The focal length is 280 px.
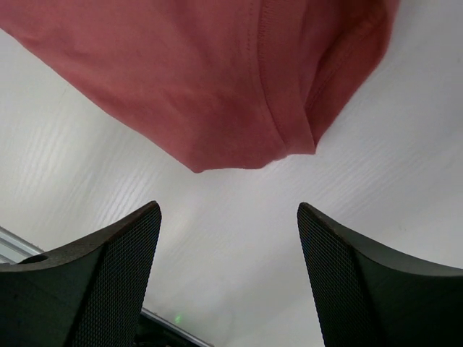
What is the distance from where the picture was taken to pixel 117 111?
0.17 m

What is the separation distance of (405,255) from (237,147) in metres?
0.11

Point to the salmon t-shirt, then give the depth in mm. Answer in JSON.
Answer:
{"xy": [203, 72], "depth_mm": 152}

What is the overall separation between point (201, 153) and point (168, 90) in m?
0.04

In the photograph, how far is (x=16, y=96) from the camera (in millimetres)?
210

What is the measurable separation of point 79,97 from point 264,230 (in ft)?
0.58

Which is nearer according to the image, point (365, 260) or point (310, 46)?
point (365, 260)

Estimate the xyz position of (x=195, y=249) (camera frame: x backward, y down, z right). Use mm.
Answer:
(-264, 71, -35)

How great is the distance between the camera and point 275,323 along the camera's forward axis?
306 millimetres

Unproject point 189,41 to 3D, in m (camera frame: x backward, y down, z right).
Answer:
(-0.145, -0.068, -0.022)

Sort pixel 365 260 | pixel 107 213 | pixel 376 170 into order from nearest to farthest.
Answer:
pixel 365 260
pixel 376 170
pixel 107 213

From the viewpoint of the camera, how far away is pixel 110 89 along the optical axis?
164mm

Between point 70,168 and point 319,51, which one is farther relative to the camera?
point 70,168

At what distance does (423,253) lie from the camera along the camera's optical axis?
22.8cm

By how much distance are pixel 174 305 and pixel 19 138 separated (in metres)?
0.22

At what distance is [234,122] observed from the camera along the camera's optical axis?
0.530 feet

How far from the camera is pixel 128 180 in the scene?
0.769ft

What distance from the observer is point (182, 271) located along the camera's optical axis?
0.931ft
